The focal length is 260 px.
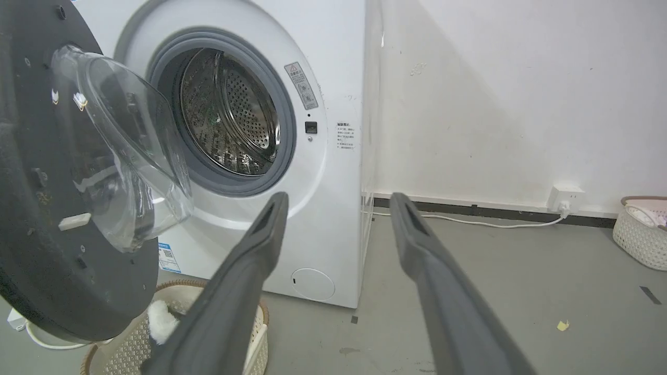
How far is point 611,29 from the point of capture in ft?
2.187

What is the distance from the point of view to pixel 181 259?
0.721 meters

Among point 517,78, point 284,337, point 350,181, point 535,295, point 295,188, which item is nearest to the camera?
point 350,181

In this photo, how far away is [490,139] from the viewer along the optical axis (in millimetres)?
883

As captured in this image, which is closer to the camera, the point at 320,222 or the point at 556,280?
the point at 320,222

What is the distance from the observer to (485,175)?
37.03 inches

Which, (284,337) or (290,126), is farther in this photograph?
(284,337)

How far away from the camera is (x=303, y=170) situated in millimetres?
514

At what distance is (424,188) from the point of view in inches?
40.29

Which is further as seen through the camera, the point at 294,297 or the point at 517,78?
the point at 517,78

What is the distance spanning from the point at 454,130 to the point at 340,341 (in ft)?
2.487

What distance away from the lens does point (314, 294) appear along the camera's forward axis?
65.0cm

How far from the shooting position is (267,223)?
9.6 cm

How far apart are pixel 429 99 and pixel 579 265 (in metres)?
0.705

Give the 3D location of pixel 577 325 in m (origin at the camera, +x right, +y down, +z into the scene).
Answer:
(0.605, 0.347, 0.595)

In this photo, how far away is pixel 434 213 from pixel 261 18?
0.923 m

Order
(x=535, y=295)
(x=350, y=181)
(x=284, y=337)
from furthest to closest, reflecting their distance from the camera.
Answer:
(x=535, y=295) → (x=284, y=337) → (x=350, y=181)

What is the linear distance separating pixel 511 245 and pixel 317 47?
89.8cm

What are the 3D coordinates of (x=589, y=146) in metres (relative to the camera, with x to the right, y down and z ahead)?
(0.853, -0.127, 0.812)

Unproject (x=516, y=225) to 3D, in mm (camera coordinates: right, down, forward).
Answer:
(700, 156, 954)

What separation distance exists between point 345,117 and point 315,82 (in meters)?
0.080

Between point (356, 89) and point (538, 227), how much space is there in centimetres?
95.8

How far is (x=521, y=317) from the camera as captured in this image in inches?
24.74
